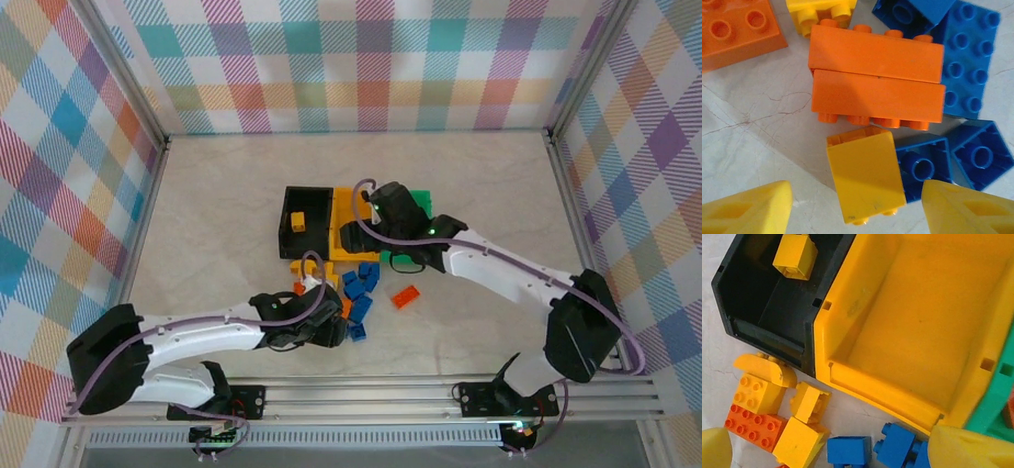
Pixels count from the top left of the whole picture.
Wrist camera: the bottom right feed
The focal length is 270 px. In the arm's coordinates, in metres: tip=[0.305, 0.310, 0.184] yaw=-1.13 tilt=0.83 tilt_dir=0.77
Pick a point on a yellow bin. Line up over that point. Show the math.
Yellow bin: pixel (932, 309)
Where the gripper would land: (886, 433)
Error right in the image ≈ 0.047 m
Error up in the image ≈ 0.108 m
Image right, in the arm's axes = (cos(yaw), sin(yaw)) = (cos(-1.13), sin(-1.13)) = (0.427, -0.904)
Image up, in the arm's axes = (-sin(yaw), cos(yaw)) = (0.904, 0.427)
Move = error right × image right + error up × image up = 0.047 × (0.427, -0.904) + 0.108 × (0.904, 0.427) = (0.118, 0.004) m
New position = tip + move = (0.305, 0.310) + (0.118, 0.004) = (0.423, 0.314) m
Length of the move = √(0.118² + 0.004²) = 0.118 m
Lined up to begin with (within 0.02 m)? 0.118 ≥ 0.02, so no
